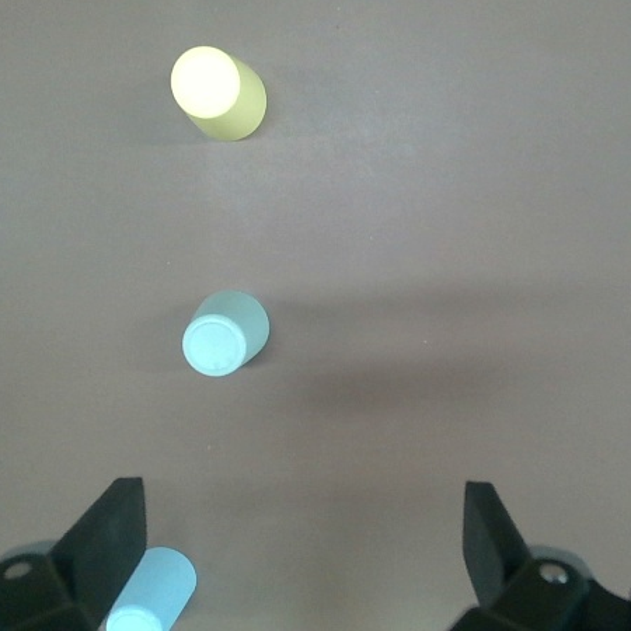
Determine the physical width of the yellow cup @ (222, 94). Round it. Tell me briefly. 6 cm, roughly.
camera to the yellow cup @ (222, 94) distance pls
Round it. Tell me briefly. 44 cm.
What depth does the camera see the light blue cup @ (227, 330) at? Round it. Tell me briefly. Roughly 47 cm.
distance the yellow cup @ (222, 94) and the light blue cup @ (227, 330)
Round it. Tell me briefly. Approximately 20 cm.
